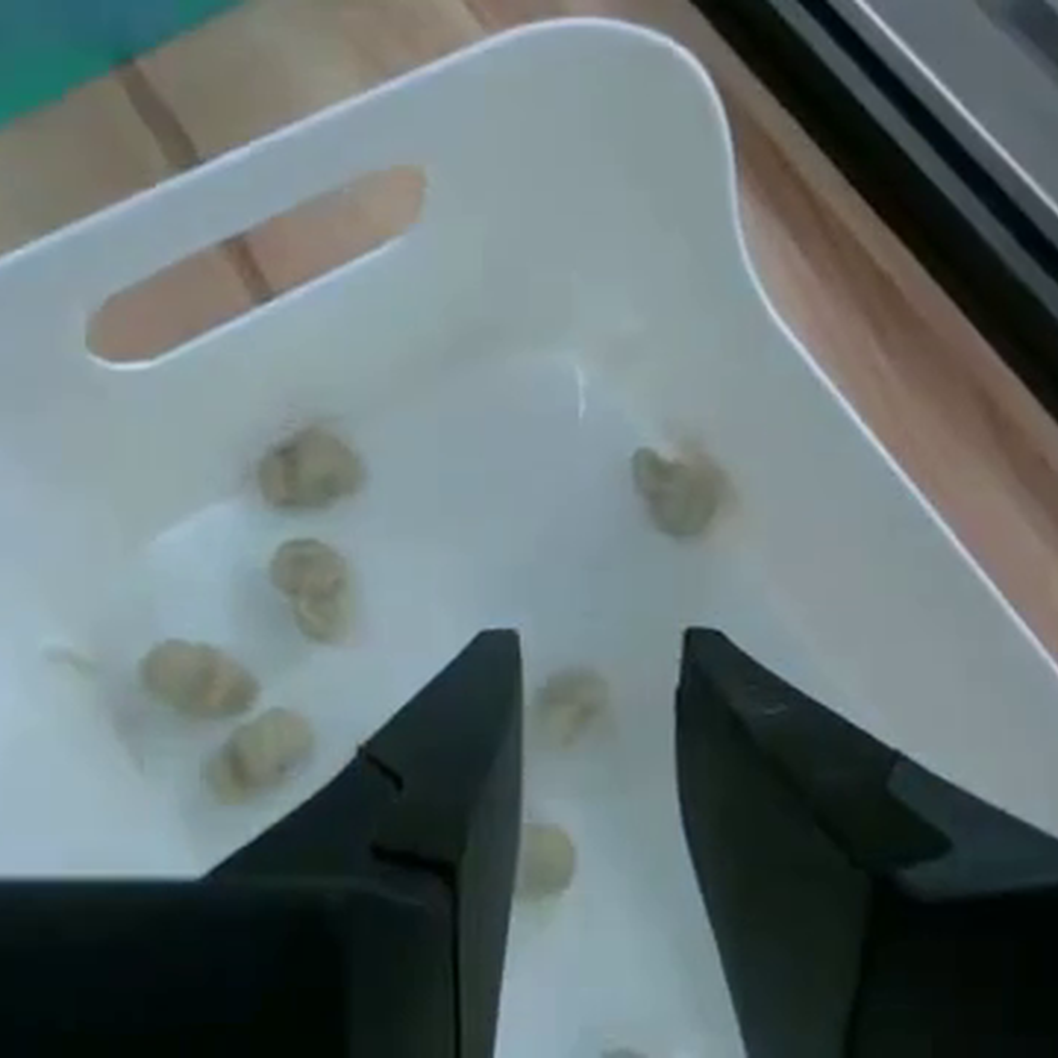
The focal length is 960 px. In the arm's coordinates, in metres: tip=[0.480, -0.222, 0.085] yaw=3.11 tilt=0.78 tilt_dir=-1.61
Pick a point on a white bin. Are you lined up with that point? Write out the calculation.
White bin: pixel (827, 442)
Where the gripper would land if lowered vertically: (578, 790)
Gap right in the picture ≈ 0.038 m
Gap up in the picture ≈ 0.048 m
Picture right, in the arm's axes = (cos(yaw), sin(yaw)) = (cos(3.11), sin(3.11)) = (-1.000, 0.032)
Picture up, in the arm's axes = (-sin(yaw), cos(yaw)) = (-0.032, -1.000)
Move = gap right × picture right + gap up × picture up = 0.038 × (-1.000, 0.032) + 0.048 × (-0.032, -1.000) = (-0.040, -0.047) m
Goal = tip + move = (0.480, -0.222) + (-0.040, -0.047) = (0.440, -0.269) m
Distance to move = √((-0.040)² + (-0.047)²) = 0.062 m
Lined up (within 0.02 m)? 0.062 ≥ 0.02, so no
